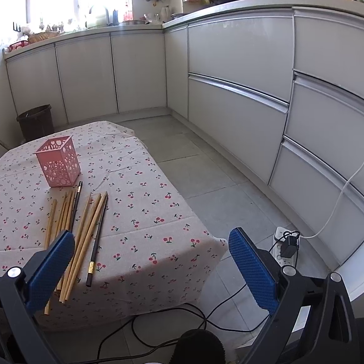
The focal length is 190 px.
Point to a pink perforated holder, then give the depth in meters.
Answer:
(58, 162), 0.351 meters

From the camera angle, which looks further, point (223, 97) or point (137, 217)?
point (223, 97)

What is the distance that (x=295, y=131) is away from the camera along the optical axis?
52.6 cm

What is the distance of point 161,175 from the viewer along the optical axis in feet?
1.45

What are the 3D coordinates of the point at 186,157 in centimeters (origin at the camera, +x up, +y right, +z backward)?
(13.3, 2.6, -103.0)

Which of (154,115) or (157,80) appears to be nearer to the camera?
(157,80)

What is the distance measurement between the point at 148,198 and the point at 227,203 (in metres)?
0.46

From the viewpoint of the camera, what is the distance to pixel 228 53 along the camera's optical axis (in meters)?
0.68

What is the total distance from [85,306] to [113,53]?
4.730ft

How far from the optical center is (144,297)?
31.6cm

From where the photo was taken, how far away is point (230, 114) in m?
0.82

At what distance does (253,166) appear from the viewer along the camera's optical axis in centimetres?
78.4

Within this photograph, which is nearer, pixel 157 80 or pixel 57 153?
pixel 57 153

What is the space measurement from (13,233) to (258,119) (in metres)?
0.83

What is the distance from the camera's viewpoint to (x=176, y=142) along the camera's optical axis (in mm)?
1158

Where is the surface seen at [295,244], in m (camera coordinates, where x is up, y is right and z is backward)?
(-0.182, 0.346, -0.477)

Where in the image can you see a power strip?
(277,253)

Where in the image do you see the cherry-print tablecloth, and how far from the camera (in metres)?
[149, 222], 0.331 metres

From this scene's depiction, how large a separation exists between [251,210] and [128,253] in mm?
577

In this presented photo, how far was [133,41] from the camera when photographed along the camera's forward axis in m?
1.09
